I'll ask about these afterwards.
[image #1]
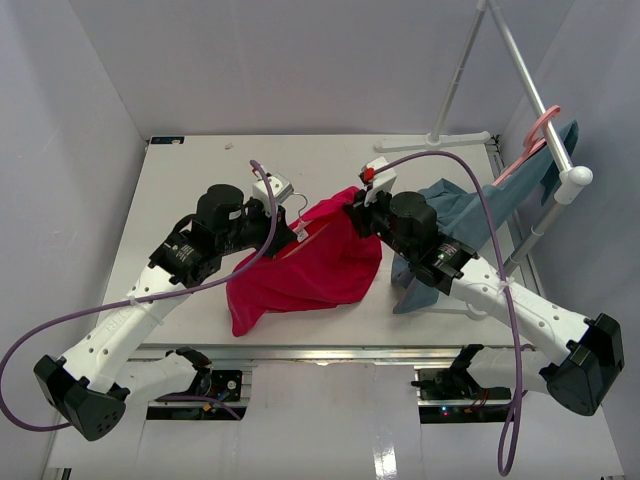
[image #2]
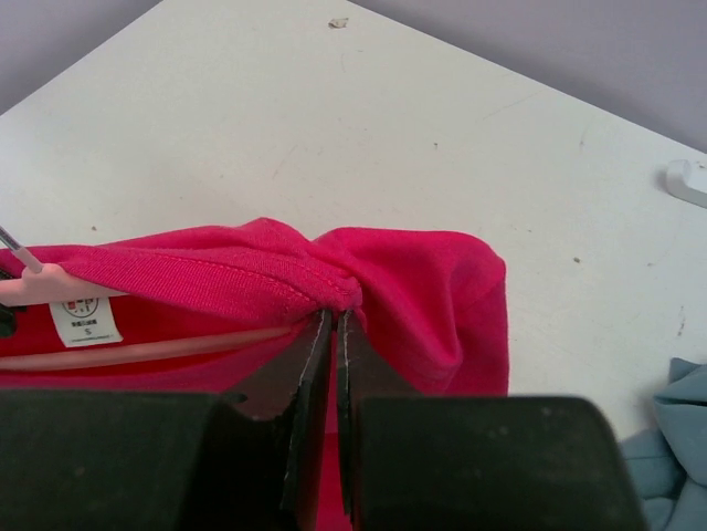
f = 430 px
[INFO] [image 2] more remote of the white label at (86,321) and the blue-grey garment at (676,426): The blue-grey garment
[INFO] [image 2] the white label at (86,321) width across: 0.02 m
